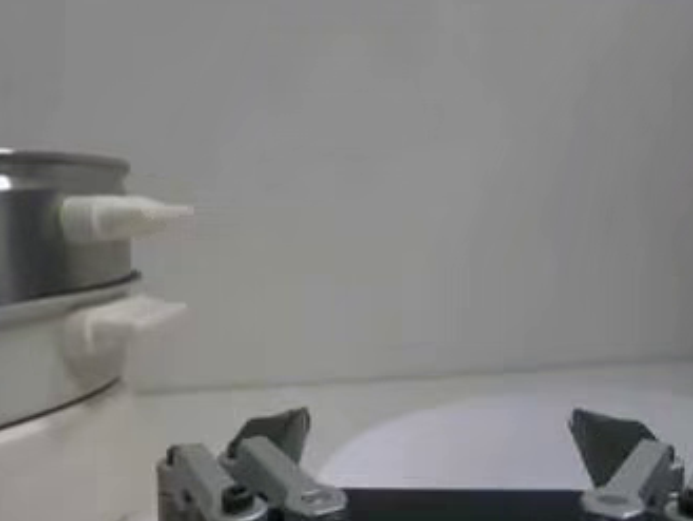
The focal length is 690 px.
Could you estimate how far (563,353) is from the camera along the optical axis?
2.392 ft

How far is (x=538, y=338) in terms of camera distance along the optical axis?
0.729 metres

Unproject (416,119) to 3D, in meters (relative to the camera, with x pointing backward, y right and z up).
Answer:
(-0.712, 0.073, 0.146)

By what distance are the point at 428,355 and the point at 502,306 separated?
9.4cm

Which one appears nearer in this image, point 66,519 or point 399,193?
point 66,519

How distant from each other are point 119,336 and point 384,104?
0.414 m

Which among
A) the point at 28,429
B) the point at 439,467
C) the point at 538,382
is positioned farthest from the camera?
the point at 538,382

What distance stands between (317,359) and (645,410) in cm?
34.4

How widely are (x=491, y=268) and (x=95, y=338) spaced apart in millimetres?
446

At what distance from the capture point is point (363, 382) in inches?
29.04

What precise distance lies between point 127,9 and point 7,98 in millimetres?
152

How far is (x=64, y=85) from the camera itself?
0.728m

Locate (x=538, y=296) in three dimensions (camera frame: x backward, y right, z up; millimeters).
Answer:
(-725, 206, -38)

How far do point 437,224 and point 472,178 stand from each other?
6.1 centimetres

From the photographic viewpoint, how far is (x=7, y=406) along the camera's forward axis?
360 millimetres

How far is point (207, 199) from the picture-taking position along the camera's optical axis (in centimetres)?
73.2

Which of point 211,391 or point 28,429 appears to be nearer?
point 28,429

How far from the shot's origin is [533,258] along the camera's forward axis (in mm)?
721

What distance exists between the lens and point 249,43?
0.714 metres

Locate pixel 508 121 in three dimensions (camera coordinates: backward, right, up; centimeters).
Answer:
(-70.8, 17.0, 14.5)

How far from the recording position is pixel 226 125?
0.723m

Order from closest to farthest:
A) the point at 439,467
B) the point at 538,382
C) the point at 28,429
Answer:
the point at 28,429
the point at 439,467
the point at 538,382

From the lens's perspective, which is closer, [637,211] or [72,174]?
[72,174]
